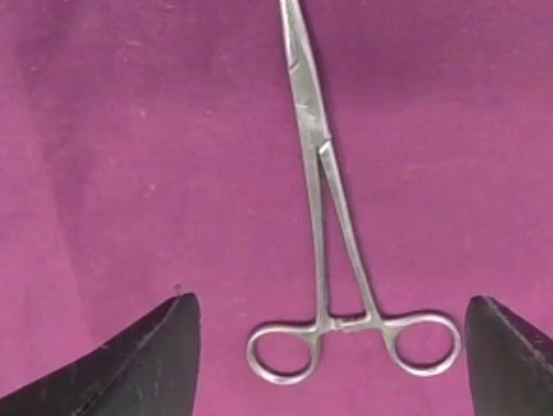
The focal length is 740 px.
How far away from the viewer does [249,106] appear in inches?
7.49

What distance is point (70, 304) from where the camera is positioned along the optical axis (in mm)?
241

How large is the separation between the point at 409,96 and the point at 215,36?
0.163 ft

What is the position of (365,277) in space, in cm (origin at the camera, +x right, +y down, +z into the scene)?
(2.7, 2.1, 22.4)

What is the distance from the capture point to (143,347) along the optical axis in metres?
0.113

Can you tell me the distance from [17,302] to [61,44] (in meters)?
0.096

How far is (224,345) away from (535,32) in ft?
0.460

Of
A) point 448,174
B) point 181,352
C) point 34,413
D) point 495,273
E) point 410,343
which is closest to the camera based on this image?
point 34,413

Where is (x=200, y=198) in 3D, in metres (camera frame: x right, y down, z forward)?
(-0.021, -0.003, 0.210)

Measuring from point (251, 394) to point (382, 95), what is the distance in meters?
0.128

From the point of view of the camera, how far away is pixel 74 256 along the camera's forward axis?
228mm

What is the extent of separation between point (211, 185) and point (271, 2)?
56mm

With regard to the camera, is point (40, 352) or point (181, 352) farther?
point (40, 352)

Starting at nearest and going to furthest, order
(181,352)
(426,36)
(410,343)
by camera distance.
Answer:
1. (181,352)
2. (426,36)
3. (410,343)

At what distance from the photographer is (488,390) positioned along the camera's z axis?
0.407 feet

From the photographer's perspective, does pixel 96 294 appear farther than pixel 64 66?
Yes

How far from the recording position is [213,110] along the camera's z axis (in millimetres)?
192

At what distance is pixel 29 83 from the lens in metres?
0.191

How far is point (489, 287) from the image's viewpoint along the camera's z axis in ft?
0.732

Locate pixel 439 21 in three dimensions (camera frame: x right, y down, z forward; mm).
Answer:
(38, -44, 172)

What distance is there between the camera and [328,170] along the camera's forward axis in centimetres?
19.8
